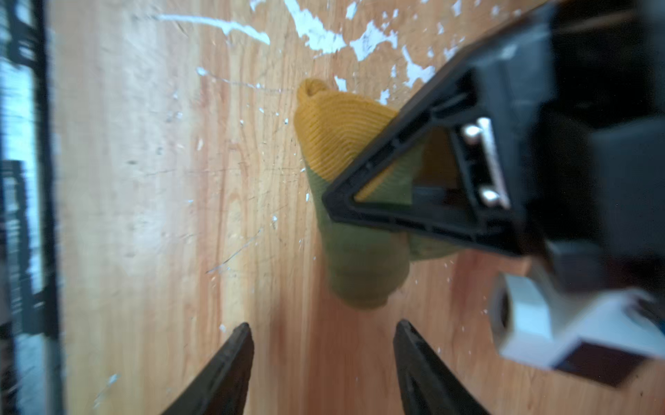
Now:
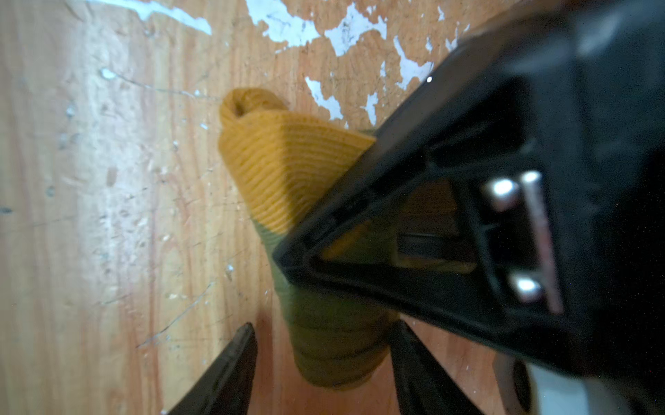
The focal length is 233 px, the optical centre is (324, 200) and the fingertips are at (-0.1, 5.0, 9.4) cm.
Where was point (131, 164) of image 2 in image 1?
[211, 135]
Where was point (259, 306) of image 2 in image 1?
[294, 251]
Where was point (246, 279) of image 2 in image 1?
[286, 229]
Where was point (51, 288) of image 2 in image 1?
[155, 220]
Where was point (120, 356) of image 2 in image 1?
[195, 277]
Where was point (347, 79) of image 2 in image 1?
[365, 78]
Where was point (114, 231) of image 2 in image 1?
[197, 183]
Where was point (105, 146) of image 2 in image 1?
[195, 121]
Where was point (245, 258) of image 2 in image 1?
[285, 212]
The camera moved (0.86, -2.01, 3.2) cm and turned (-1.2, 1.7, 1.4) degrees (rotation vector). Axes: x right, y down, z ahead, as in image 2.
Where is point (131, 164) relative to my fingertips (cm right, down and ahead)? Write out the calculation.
Match in image 1: (211, 135)
Lens distortion: small
Without the rotation = (211, 135) rotated by (1.2, -1.7, -1.4) degrees = (200, 132)
Disparity in x = 200 - 131 = 69 px
Pixels from centre = 200 - 324 = -124 px
Depth = (focal length * move right - pixels from centre * move ahead) / disparity = (233 * 0.86 - (-124) * 3.2) / 69 = (200.38 - (-396.8)) / 69 = 597.18 / 69 = 8.7 cm
Right of the camera = (x - centre x) * depth / focal length = (131 - 324) * 8.7 / 233 = -7.2 cm
Down from the camera = (y - centre y) * depth / focal length = (164 - 200) * 8.7 / 233 = -1.3 cm
From the fingertips = (right, down, depth) - fingertips = (-7.2, -1.3, 8.7) - (-0.1, 5.0, 9.4) = (-7.1, -6.3, -0.7) cm
Between the fingers? no
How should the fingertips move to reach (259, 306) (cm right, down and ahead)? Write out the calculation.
Match in image 1: (294, 251)
Lens distortion: small
Without the rotation = (294, 251) rotated by (1.2, -1.7, -1.4) degrees = (288, 247)
Disparity in y = 247 - 306 = -59 px
Pixels from centre = 247 - 200 = 47 px
Depth = (focal length * move down - pixels from centre * move ahead) / disparity = (233 * (-2.01) - 47 * 3.2) / (-59) = (-468.33 - 150.4) / (-59) = -618.73 / (-59) = 10.5 cm
Right of the camera ≈ -2.9 cm
Down from the camera ≈ 4.5 cm
From the fingertips = (right, down, depth) - fingertips = (-2.9, 4.5, 10.5) - (-0.1, 5.0, 9.4) = (-2.8, -0.5, 1.1) cm
Between the fingers? maybe
